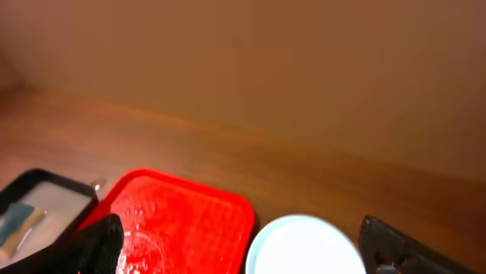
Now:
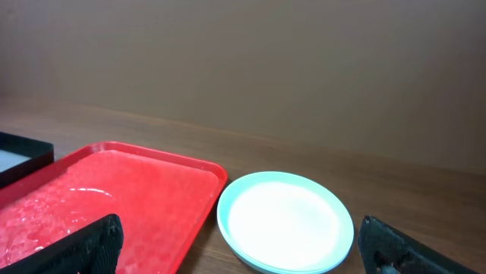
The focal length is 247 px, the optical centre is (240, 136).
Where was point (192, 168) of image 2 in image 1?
[220, 200]
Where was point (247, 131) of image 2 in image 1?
[272, 135]
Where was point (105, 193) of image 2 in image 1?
[148, 239]
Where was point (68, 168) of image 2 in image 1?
[111, 205]
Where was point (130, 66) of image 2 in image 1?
[147, 69]
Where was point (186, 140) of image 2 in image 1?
[212, 153]
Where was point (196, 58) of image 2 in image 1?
[215, 66]
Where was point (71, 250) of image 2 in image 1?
on the gripper
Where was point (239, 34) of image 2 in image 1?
[262, 44]
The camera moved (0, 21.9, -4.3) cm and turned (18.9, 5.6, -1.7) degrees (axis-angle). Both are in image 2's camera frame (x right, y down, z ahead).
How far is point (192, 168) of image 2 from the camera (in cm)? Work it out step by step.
Match in image 1: (220, 200)
Lens distortion: small
Without the rotation = (220, 200) rotated by (-18.9, -5.6, 1.7) degrees = (186, 300)
Shift in y = 300 - 168 = 132 px
Pixels from centre = 300 - 136 = 164 px
Depth = (focal length × move down - pixels from centre × move ahead) / shift = (247 × 21.9 - 164 × (-4.3)) / 132 = (5409.3 - (-705.2)) / 132 = 6114.5 / 132 = 46.3 cm
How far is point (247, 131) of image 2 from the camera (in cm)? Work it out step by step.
Match in image 1: (272, 135)
Lens distortion: small
Without the rotation = (272, 135) rotated by (-18.9, -5.6, 1.7) degrees = (247, 220)
Shift in y = 220 - 131 = 89 px
Pixels from centre = 220 - 136 = 84 px
Depth = (focal length × move down - pixels from centre × move ahead) / shift = (247 × 21.9 - 84 × (-4.3)) / 89 = (5409.3 - (-361.2)) / 89 = 5770.5 / 89 = 64.8 cm
